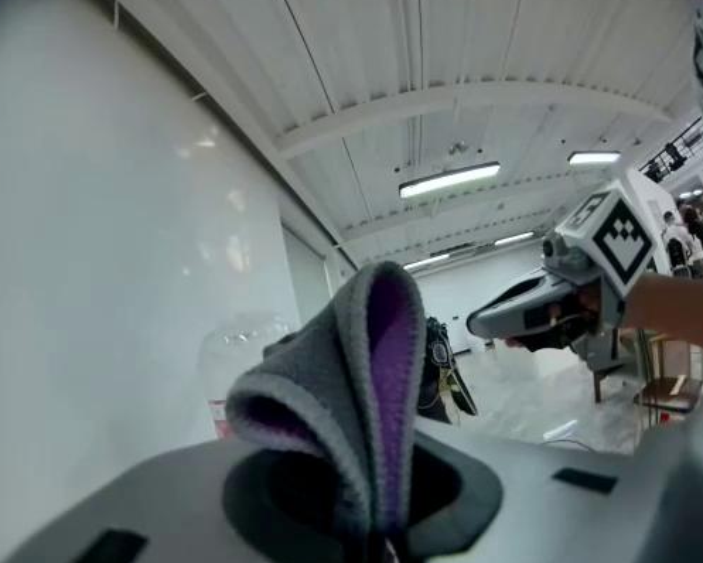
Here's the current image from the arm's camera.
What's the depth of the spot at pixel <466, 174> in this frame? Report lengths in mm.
I'd estimate 1958 mm.
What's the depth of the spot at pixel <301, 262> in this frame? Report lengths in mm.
I'd estimate 2367 mm.
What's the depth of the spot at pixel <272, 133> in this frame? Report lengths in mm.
I'd estimate 1485 mm.
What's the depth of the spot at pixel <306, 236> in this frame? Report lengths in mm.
I'd estimate 2576 mm.
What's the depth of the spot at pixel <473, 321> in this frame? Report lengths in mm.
I'd estimate 194 mm.
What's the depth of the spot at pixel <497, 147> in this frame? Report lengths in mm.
I'd estimate 2052 mm.
